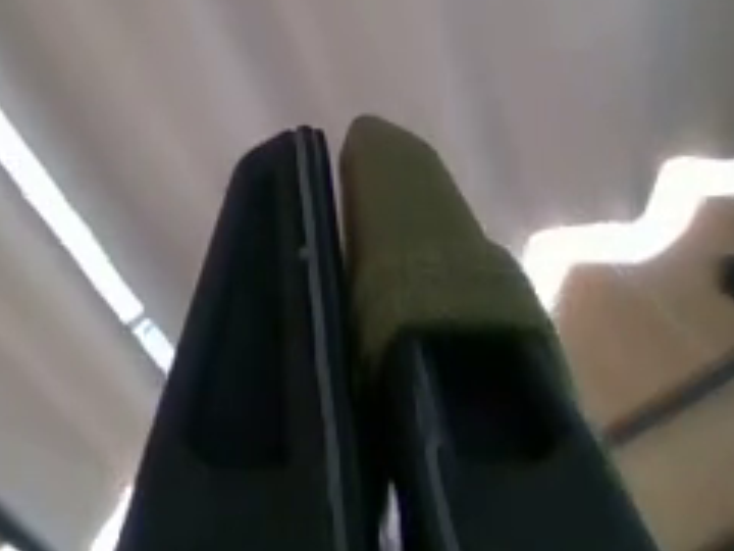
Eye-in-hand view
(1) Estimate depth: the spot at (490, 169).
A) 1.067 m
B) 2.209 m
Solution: A
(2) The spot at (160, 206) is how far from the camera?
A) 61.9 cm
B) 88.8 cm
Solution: B
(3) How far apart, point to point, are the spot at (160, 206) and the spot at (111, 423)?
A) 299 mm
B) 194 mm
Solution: A
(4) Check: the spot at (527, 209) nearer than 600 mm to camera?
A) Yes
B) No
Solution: B
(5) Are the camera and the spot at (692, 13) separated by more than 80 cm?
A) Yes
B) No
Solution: A
